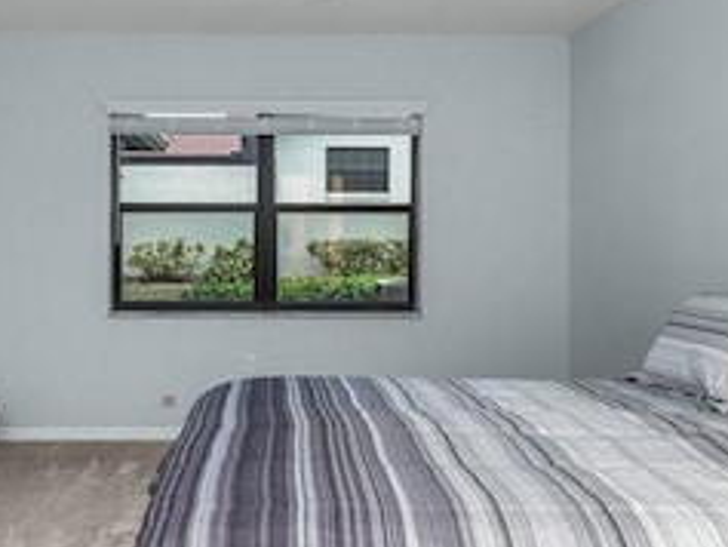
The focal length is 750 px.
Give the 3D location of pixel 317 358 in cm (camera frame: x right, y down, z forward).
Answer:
(-32, 50, 471)

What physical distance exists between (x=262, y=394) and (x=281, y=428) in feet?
1.57

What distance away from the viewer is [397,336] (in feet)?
15.7

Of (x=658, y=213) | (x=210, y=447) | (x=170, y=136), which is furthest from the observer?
(x=170, y=136)

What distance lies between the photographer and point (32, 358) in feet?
14.6

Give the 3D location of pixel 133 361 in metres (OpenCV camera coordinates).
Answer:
(-1.45, 0.52, 4.55)

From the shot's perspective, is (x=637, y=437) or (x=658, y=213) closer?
(x=637, y=437)

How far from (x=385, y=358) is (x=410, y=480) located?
3.04 meters

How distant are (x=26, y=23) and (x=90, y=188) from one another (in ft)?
3.39

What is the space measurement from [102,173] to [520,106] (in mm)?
2626

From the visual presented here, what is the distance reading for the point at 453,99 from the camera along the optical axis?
15.5 ft

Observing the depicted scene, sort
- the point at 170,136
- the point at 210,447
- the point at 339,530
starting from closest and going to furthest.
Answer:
the point at 339,530 → the point at 210,447 → the point at 170,136

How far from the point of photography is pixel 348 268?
4885mm

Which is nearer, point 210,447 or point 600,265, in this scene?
point 210,447

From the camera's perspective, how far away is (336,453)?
6.37 ft

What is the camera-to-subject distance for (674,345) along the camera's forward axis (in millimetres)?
2827

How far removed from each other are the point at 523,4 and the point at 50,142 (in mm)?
2856

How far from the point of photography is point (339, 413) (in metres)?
2.38

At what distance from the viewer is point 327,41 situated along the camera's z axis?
4548mm

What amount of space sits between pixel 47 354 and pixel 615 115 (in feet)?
11.7

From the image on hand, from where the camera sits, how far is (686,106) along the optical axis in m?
3.57

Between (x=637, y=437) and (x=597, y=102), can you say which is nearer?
(x=637, y=437)

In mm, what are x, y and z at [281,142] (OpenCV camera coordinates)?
(-559, -848, 4712)
